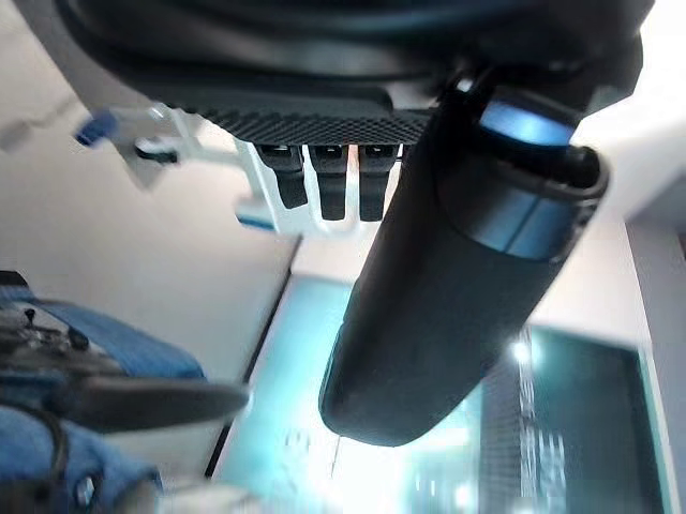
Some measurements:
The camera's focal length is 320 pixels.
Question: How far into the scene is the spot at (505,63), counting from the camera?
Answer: I'd estimate 1.6 inches.

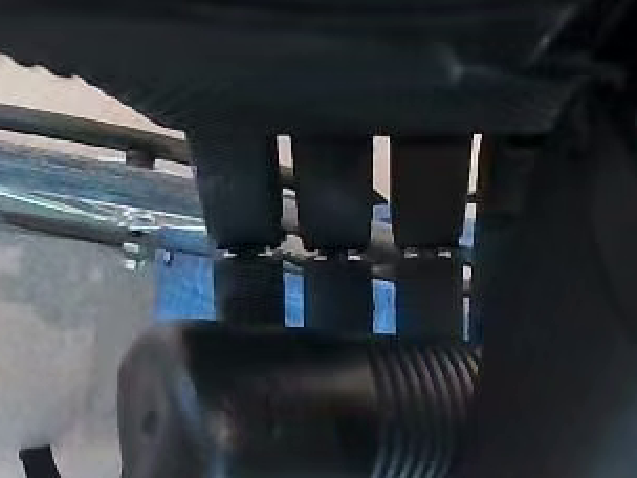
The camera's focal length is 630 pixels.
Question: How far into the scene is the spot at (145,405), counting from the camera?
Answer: I'd estimate 3.1 inches.

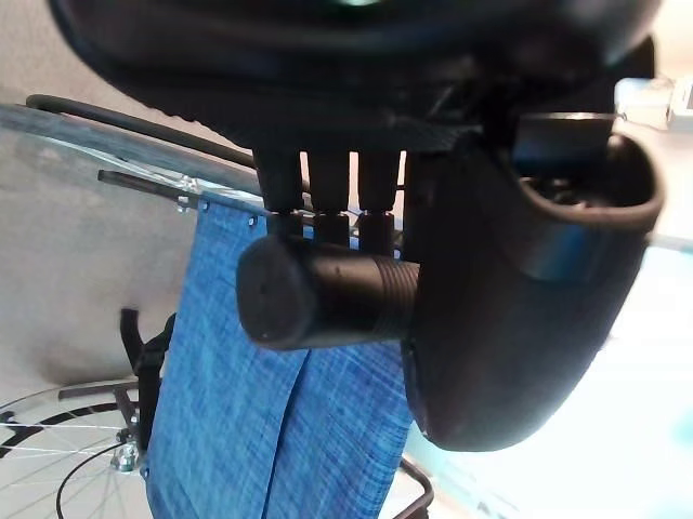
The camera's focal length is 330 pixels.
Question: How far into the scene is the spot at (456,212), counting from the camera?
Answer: I'd estimate 2.4 inches.

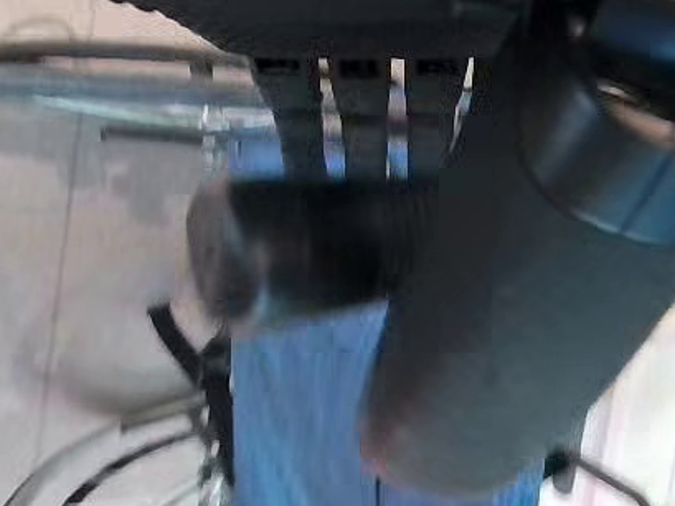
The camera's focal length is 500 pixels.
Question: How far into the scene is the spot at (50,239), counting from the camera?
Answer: I'd estimate 28.6 inches.

